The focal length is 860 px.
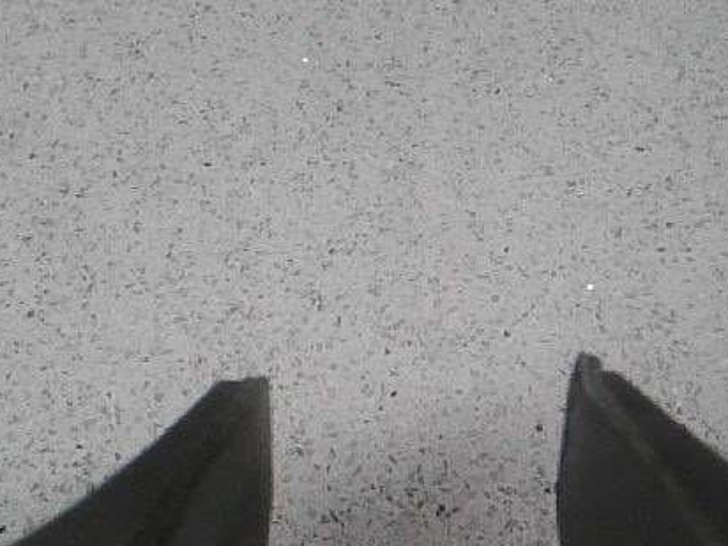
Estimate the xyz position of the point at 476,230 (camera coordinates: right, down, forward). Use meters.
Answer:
(0.041, -0.015, 0.312)

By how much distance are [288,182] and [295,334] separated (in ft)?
0.20

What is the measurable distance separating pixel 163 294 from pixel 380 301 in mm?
75

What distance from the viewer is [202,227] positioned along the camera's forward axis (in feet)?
1.04

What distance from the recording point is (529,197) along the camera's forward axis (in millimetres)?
318

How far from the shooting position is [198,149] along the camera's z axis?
33.3 centimetres

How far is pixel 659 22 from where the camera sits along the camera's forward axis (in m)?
0.35

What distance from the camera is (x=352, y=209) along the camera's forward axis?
0.32 metres

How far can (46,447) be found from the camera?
0.931 ft

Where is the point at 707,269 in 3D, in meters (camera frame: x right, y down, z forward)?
(0.122, -0.001, 0.302)

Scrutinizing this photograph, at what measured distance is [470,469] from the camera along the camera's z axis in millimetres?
274

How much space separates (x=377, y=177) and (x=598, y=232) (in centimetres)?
8.4

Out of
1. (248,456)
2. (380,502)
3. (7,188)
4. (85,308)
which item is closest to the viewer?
(248,456)

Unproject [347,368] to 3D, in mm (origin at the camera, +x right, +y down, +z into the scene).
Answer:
(-5, 32, 291)

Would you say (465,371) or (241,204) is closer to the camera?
(465,371)

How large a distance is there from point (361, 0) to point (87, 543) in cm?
31.8

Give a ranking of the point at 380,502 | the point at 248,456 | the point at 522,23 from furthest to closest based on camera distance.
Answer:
the point at 522,23
the point at 380,502
the point at 248,456

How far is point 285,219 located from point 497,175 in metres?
0.08

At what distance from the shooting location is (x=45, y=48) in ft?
1.17

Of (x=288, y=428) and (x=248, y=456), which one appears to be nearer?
(x=248, y=456)

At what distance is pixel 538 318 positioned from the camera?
0.971 feet

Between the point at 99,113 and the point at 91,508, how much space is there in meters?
0.28
